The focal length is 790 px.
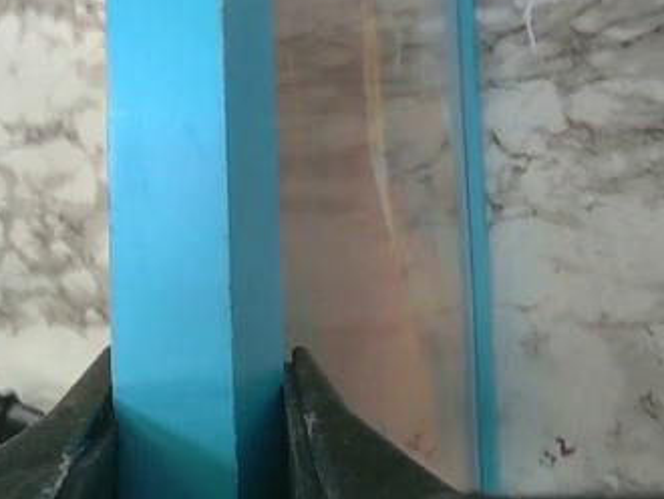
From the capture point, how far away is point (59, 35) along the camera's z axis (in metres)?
0.627

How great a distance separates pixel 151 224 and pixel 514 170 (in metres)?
0.338

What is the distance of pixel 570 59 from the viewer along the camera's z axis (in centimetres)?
41.1

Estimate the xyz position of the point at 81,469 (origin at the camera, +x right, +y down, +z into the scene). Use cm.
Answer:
(-2.8, 2.5, 8.5)

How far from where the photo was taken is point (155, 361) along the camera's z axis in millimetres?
108

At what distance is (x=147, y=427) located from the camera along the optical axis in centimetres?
10.8

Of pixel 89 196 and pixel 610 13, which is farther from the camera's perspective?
pixel 89 196

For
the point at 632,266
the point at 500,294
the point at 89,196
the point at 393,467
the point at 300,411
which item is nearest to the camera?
the point at 393,467

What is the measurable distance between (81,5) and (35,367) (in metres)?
0.295

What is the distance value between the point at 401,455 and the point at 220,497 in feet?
0.095

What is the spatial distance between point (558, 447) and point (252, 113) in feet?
1.101

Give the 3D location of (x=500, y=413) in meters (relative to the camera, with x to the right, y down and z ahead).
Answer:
(0.087, 0.086, 0.420)

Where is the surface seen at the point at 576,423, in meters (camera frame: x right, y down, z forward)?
(0.120, 0.086, 0.400)

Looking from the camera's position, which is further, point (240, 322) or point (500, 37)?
point (500, 37)

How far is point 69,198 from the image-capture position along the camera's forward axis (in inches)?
24.06

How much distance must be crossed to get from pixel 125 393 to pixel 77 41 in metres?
0.567

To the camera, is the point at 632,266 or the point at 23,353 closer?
the point at 632,266

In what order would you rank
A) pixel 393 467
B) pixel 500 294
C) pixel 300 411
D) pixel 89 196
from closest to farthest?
pixel 393 467
pixel 300 411
pixel 500 294
pixel 89 196

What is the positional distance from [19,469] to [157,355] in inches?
1.12

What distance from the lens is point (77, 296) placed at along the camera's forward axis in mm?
600

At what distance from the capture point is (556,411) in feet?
1.329

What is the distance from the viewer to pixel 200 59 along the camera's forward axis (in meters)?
0.109

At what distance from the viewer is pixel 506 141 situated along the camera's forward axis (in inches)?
16.75
